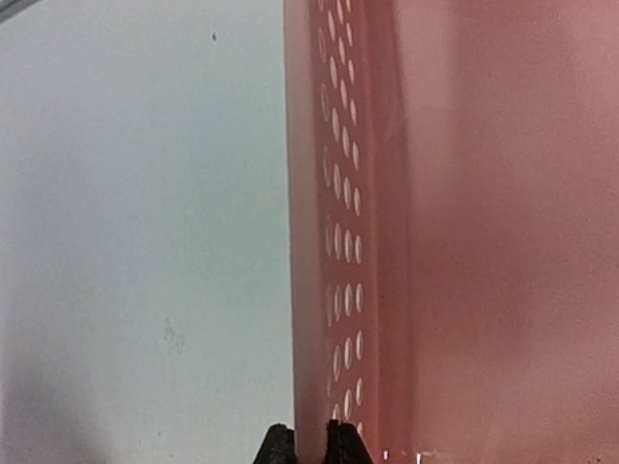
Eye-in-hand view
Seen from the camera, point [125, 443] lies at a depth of 0.246 m.
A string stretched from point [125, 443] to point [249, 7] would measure 0.268 m.
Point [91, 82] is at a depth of 0.288 m.
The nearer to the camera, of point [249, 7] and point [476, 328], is point [476, 328].
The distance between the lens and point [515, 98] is 0.163 m.
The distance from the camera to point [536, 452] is 0.156 m.
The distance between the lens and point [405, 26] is 0.170 m.
